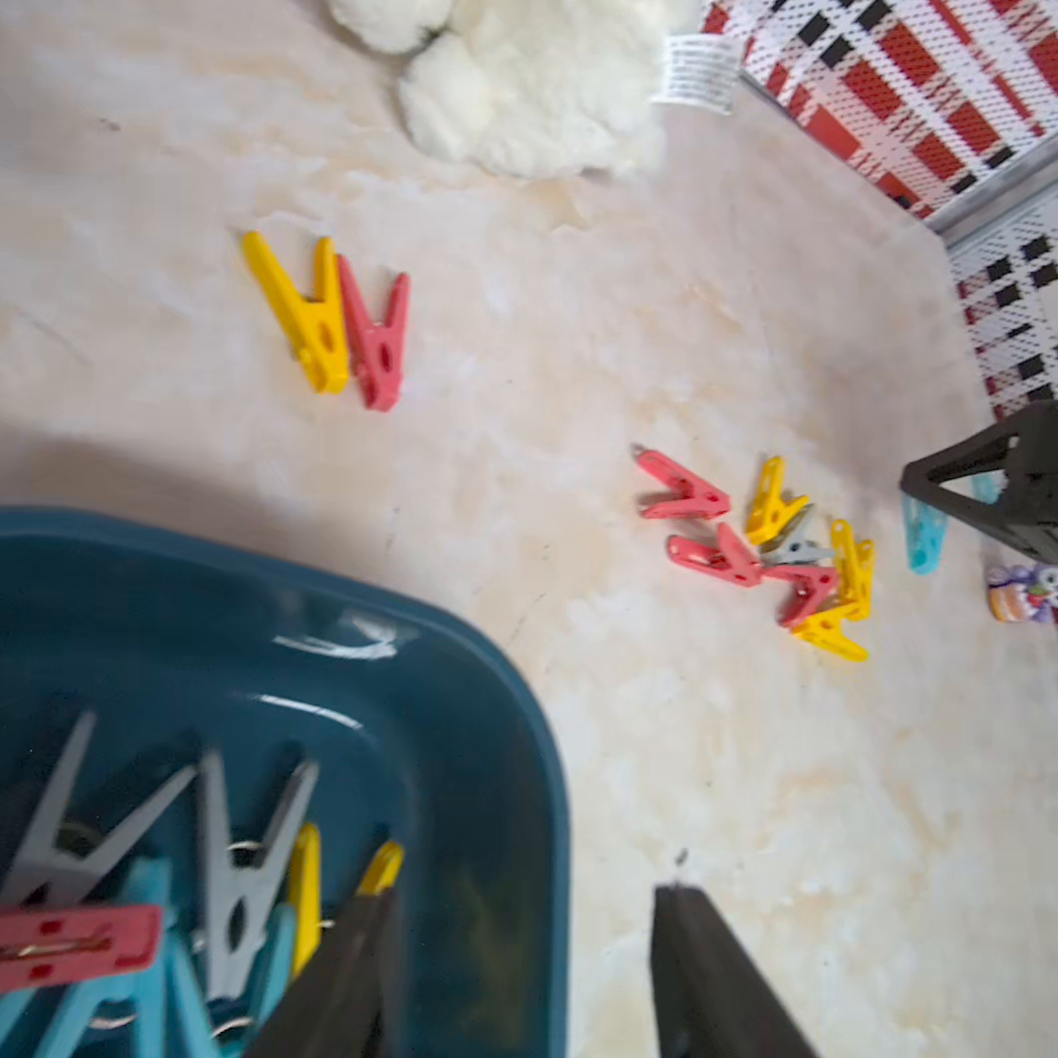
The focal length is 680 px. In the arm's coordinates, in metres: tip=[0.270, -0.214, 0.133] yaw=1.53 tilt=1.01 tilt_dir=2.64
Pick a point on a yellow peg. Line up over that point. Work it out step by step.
Yellow peg: at (302, 873)
Where the gripper would land: (289, 890)
Error right in the image ≈ 0.004 m
Error up in the image ≈ 0.003 m
Image right, in the arm's axes = (cos(yaw), sin(yaw)) = (cos(1.53), sin(1.53)) = (0.041, 0.999)
Image up, in the arm's axes = (-sin(yaw), cos(yaw)) = (-0.999, 0.041)
Move = error right × image right + error up × image up = 0.004 × (0.041, 0.999) + 0.003 × (-0.999, 0.041) = (-0.003, 0.004) m
Goal = tip + move = (0.270, -0.214) + (-0.003, 0.004) = (0.267, -0.210) m
Length of the move = √((-0.003)² + 0.004²) = 0.005 m
Lined up before moving (within 0.02 m)? 0.005 < 0.02, so yes
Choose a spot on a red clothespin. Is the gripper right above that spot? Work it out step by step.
Red clothespin: at (375, 338)
Where the gripper would land: (289, 890)
Error right in the image ≈ 0.009 m
Error up in the image ≈ 0.166 m
Image right, in the arm's axes = (cos(yaw), sin(yaw)) = (cos(1.53), sin(1.53)) = (0.041, 0.999)
Image up, in the arm's axes = (-sin(yaw), cos(yaw)) = (-0.999, 0.041)
Move = error right × image right + error up × image up = 0.009 × (0.041, 0.999) + 0.166 × (-0.999, 0.041) = (-0.165, 0.016) m
Goal = tip + move = (0.270, -0.214) + (-0.165, 0.016) = (0.105, -0.198) m
Length of the move = √((-0.165)² + 0.016²) = 0.166 m
Lined up (within 0.02 m)? 0.166 ≥ 0.02, so no
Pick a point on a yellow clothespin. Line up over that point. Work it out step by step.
Yellow clothespin: at (308, 317)
Where the gripper would land: (289, 890)
Error right in the image ≈ -0.015 m (as if seen from straight overhead; perspective puts the point's pixel right of the landing spot)
Error up in the image ≈ 0.164 m
Image right, in the arm's axes = (cos(yaw), sin(yaw)) = (cos(1.53), sin(1.53)) = (0.041, 0.999)
Image up, in the arm's axes = (-sin(yaw), cos(yaw)) = (-0.999, 0.041)
Move = error right × image right + error up × image up = -0.015 × (0.041, 0.999) + 0.164 × (-0.999, 0.041) = (-0.164, -0.008) m
Goal = tip + move = (0.270, -0.214) + (-0.164, -0.008) = (0.106, -0.222) m
Length of the move = √((-0.164)² + (-0.008)²) = 0.164 m
Lined up before moving (within 0.02 m)? 0.164 ≥ 0.02, so no
